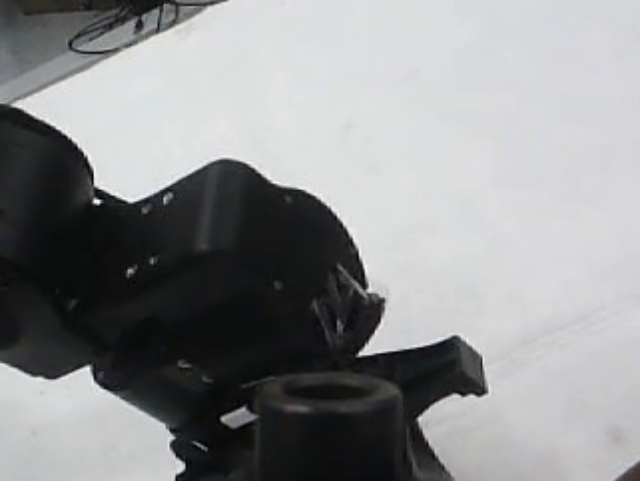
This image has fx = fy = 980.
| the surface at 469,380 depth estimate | 15.1in. |
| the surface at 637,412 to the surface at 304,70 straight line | 13.8in. |
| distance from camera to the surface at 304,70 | 27.8in. |
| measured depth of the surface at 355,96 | 26.5in. |
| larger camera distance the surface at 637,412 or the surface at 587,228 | The surface at 587,228. |
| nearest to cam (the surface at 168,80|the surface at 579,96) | The surface at 579,96. |
